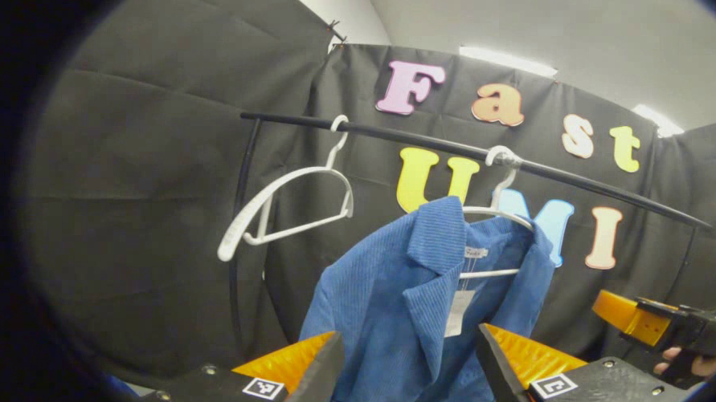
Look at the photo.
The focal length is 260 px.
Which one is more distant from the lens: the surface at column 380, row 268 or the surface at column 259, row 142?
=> The surface at column 259, row 142, it's more distant.
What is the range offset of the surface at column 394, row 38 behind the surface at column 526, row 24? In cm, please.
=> Looks like 116.6 cm.
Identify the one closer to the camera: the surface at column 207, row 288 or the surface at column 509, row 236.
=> Looks like the surface at column 509, row 236.
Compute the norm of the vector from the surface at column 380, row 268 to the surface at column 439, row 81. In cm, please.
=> Just about 109.1 cm.
